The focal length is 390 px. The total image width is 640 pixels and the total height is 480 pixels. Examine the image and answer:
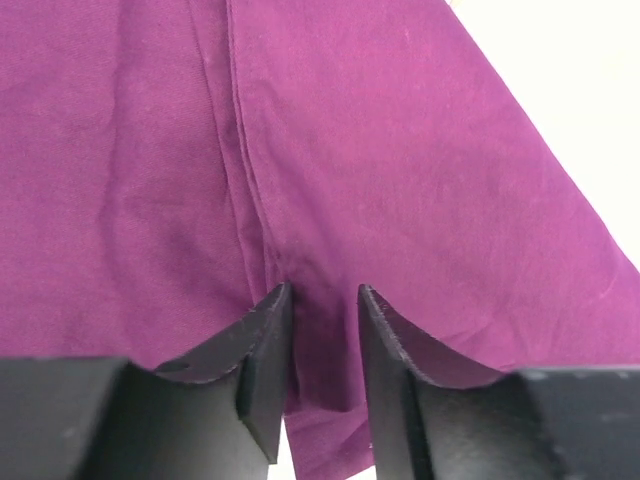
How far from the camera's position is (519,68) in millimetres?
193

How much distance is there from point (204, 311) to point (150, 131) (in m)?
0.07

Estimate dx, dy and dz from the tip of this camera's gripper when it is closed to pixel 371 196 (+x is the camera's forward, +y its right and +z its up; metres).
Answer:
(0.002, 0.018, 0.037)

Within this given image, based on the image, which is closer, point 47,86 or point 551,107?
point 47,86

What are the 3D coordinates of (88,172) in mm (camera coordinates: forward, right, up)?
(144, -89, 27)

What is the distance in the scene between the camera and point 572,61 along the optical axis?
0.20 meters

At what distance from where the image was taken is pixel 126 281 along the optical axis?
14.8 centimetres

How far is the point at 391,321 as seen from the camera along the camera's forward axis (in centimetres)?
10.3

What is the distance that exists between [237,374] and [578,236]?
16.9cm

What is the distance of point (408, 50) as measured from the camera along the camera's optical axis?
15.4cm

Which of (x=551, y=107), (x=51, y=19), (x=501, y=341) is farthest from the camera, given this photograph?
(x=551, y=107)

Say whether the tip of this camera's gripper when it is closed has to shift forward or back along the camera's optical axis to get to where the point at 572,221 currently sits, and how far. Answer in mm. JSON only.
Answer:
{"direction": "forward", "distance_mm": 25}

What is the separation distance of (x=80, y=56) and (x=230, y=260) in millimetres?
90

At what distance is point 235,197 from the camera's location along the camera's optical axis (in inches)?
5.70

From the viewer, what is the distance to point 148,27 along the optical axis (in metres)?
0.14

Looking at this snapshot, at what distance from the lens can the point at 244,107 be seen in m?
0.14

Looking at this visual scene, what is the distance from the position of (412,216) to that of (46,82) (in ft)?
0.47

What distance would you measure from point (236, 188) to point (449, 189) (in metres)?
0.08

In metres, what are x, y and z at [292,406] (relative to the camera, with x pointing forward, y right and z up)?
(0.142, -0.013, -0.058)

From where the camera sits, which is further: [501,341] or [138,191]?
[501,341]

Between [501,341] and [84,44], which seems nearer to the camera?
[84,44]

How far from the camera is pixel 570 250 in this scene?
174mm

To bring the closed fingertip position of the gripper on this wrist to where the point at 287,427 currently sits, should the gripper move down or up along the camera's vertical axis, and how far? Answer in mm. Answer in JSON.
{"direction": "down", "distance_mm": 48}

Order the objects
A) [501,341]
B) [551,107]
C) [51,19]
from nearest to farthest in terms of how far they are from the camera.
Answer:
[51,19]
[501,341]
[551,107]

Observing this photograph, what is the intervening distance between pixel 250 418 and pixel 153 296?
0.320 feet

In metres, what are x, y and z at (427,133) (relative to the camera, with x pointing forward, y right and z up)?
(0.156, 0.039, 0.045)

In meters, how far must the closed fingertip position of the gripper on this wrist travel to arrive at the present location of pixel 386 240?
0.03
